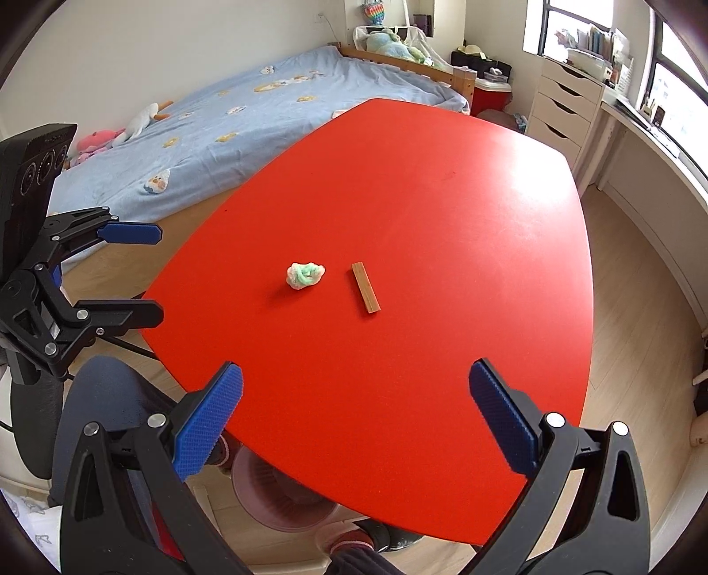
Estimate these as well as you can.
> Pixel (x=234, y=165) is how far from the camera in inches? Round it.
It's 23 inches away.
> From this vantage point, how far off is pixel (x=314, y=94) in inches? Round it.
Around 32 inches.
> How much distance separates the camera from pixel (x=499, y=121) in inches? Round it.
Close to 54 inches.
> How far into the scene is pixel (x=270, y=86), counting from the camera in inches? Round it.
Maybe 38 inches.
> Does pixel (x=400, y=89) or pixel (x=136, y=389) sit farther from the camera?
Pixel (x=400, y=89) is further away.
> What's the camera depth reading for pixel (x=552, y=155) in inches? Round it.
The depth is 17 inches.
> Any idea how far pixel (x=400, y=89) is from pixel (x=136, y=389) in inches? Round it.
Straight line: 42 inches.
